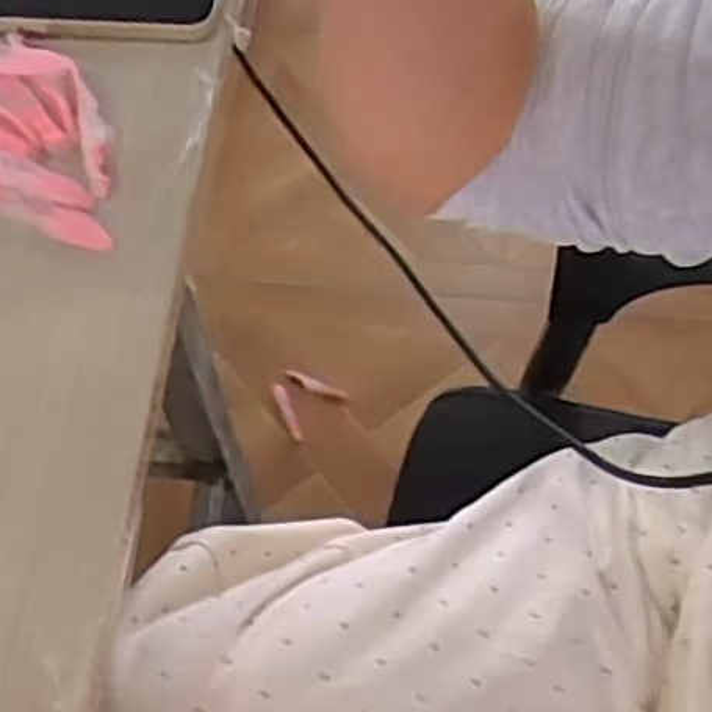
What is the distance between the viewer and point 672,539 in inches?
19.34

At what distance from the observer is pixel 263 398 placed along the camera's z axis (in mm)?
1199

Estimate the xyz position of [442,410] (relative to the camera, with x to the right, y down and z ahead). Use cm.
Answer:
(6.0, 3.8, 72.5)

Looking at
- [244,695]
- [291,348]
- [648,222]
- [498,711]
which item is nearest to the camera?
[648,222]

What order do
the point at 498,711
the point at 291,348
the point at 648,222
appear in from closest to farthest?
1. the point at 648,222
2. the point at 498,711
3. the point at 291,348

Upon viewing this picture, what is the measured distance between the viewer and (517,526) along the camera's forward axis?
0.49 meters

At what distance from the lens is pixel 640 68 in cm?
29.8

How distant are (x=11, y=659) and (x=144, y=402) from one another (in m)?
0.10

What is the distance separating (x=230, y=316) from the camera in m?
1.23

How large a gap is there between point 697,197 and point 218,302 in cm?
97.6

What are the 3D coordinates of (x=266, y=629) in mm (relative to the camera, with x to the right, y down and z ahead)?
(-37, 111, 416)

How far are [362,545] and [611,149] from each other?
0.27 metres

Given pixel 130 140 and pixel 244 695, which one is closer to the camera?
pixel 244 695

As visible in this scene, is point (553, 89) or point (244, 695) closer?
point (553, 89)

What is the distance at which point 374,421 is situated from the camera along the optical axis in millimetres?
1204

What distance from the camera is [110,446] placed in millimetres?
384

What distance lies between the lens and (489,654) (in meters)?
0.44

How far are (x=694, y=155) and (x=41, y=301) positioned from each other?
258 mm

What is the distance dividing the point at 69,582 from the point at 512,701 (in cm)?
19.7

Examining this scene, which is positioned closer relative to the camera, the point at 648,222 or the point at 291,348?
the point at 648,222

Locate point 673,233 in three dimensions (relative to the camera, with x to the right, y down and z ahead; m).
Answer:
(0.095, -0.037, 0.310)

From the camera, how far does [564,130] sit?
1.027 ft

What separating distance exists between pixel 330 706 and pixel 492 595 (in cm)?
9.4
